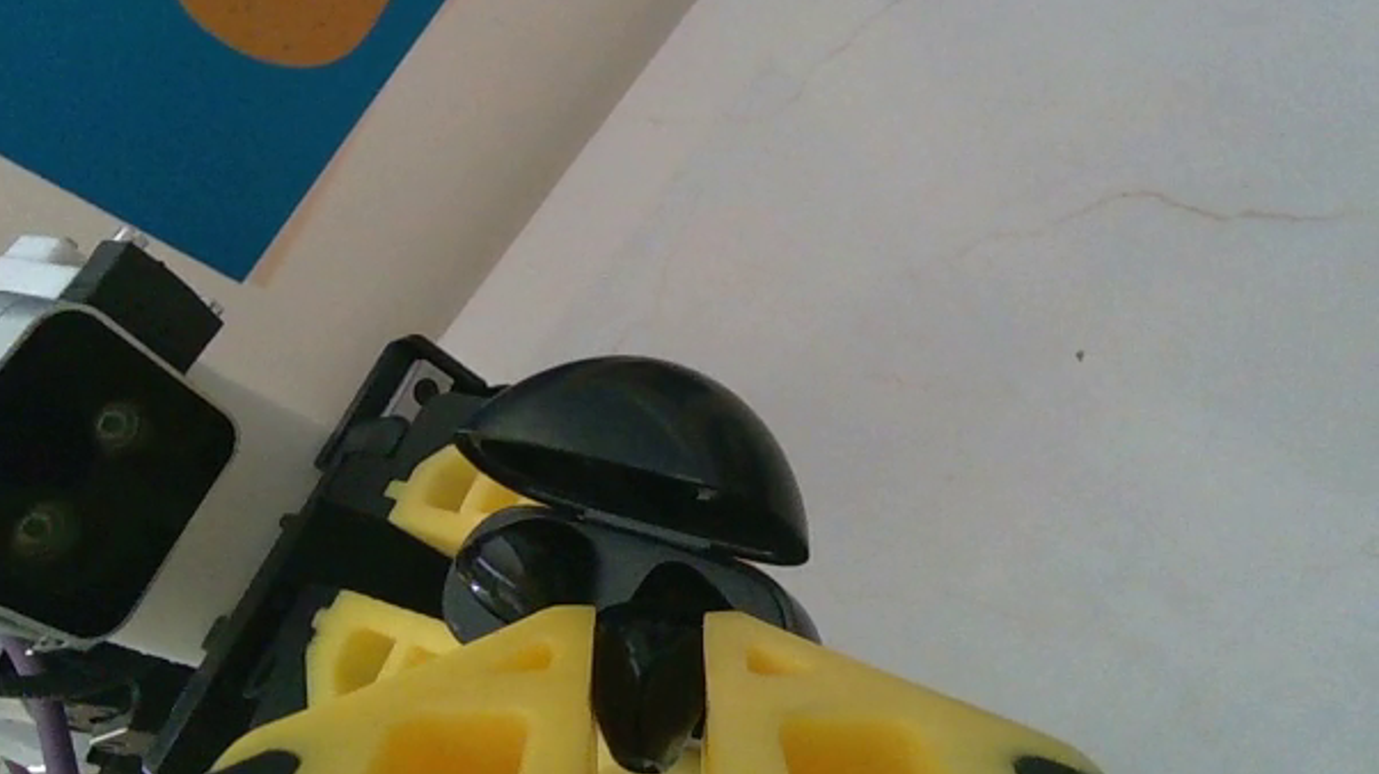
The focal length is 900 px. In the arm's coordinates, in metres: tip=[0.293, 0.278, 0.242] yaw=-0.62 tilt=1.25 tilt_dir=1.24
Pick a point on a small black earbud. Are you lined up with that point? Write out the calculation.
Small black earbud: at (647, 688)
Where the gripper would land if it went straight down: (654, 657)
Gap right in the picture ~ 0.003 m
Gap up in the picture ~ -0.004 m
Picture right, in the arm's axes = (cos(yaw), sin(yaw)) = (cos(-0.62), sin(-0.62)) = (0.814, -0.581)
Picture up, in the arm's axes = (-sin(yaw), cos(yaw)) = (0.581, 0.814)
Move = gap right * picture right + gap up * picture up = 0.003 * (0.814, -0.581) + (-0.004) * (0.581, 0.814) = (0.000, -0.005) m
Goal = tip + move = (0.293, 0.278) + (0.000, -0.005) = (0.293, 0.273) m
Distance to move = sqrt(0.000**2 + (-0.005)**2) = 0.005 m
Lined up (within 0.02 m)? 0.005 < 0.02, so yes
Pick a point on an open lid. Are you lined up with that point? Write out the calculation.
Open lid: at (635, 449)
Where the gripper would land if it went straight down: (654, 657)
Gap right in the picture ~ 0.004 m
Gap up in the picture ~ 0.020 m
Picture right, in the arm's axes = (cos(yaw), sin(yaw)) = (cos(-0.62), sin(-0.62)) = (0.814, -0.581)
Picture up, in the arm's axes = (-sin(yaw), cos(yaw)) = (0.581, 0.814)
Move = gap right * picture right + gap up * picture up = 0.004 * (0.814, -0.581) + 0.020 * (0.581, 0.814) = (0.015, 0.014) m
Goal = tip + move = (0.293, 0.278) + (0.015, 0.014) = (0.308, 0.292) m
Distance to move = sqrt(0.015**2 + 0.014**2) = 0.021 m
Lined up (within 0.02 m)? 0.021 >= 0.02, so no
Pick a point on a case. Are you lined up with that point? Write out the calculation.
Case: at (514, 575)
Where the gripper would land if it went straight down: (654, 657)
Gap right in the picture ~ -0.018 m
Gap up in the picture ~ 0.013 m
Picture right, in the arm's axes = (cos(yaw), sin(yaw)) = (cos(-0.62), sin(-0.62)) = (0.814, -0.581)
Picture up, in the arm's axes = (-sin(yaw), cos(yaw)) = (0.581, 0.814)
Move = gap right * picture right + gap up * picture up = -0.018 * (0.814, -0.581) + 0.013 * (0.581, 0.814) = (-0.007, 0.021) m
Goal = tip + move = (0.293, 0.278) + (-0.007, 0.021) = (0.286, 0.299) m
Distance to move = sqrt((-0.007)**2 + 0.021**2) = 0.022 m
Lined up (within 0.02 m)? 0.022 >= 0.02, so no
